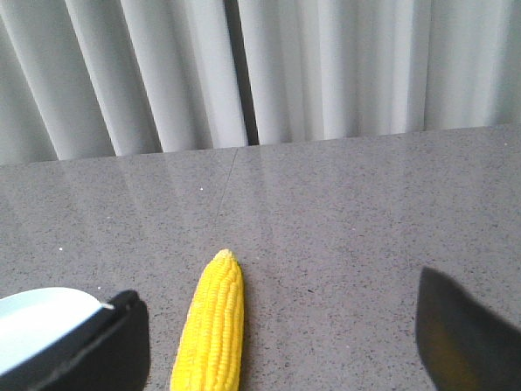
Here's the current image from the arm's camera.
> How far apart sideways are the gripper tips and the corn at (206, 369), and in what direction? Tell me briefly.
Best guess: 0.056 m to the left.
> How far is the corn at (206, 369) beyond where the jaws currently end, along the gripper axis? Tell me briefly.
Something like 0.157 m.
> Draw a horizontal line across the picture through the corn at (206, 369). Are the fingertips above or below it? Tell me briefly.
In the picture, the fingertips are above the corn at (206, 369).
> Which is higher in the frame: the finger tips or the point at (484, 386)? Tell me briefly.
In the frame, the finger tips appear higher than the point at (484, 386).
